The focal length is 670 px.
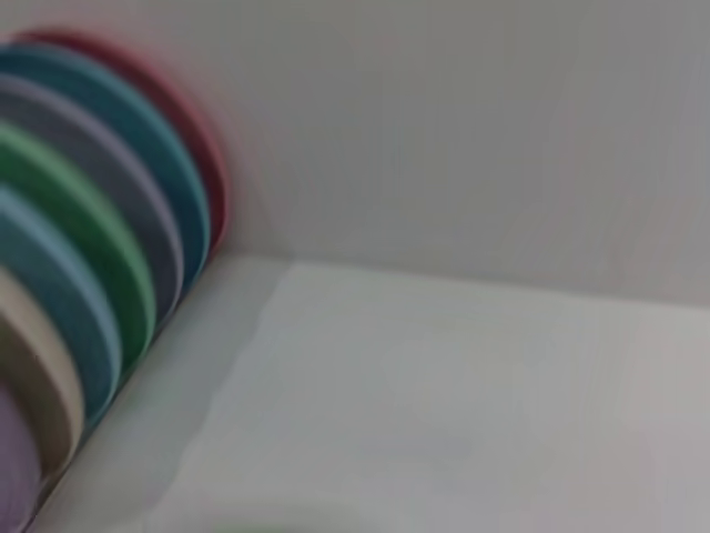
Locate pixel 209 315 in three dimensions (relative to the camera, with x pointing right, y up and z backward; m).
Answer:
(-0.107, -0.033, -0.468)

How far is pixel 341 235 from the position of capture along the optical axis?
1.562 feet

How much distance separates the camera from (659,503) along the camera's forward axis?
1.032 ft

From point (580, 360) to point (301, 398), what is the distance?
6.43 inches

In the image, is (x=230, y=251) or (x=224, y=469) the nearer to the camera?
(x=224, y=469)

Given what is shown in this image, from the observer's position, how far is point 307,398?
398 millimetres

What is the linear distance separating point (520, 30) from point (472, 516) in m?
0.240

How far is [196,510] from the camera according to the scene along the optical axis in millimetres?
353

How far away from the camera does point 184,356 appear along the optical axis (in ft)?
1.448

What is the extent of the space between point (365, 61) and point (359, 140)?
53 millimetres

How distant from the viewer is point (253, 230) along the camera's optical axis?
0.504 metres

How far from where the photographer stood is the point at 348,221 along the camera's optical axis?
46.4cm

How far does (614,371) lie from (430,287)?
0.130m

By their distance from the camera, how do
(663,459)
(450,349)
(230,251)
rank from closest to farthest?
(663,459), (450,349), (230,251)

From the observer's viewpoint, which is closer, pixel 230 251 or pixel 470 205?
pixel 470 205

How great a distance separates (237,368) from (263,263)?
0.337ft

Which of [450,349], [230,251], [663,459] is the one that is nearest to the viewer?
[663,459]

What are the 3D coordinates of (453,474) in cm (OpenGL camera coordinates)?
(4.6, -10.5, -34.3)

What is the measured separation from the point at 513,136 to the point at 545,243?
0.079 m

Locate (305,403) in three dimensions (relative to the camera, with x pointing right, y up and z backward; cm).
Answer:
(-3.3, -8.0, -39.5)

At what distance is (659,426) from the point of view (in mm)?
345

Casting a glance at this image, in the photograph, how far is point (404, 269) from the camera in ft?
1.555

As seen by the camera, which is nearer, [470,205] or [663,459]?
[663,459]
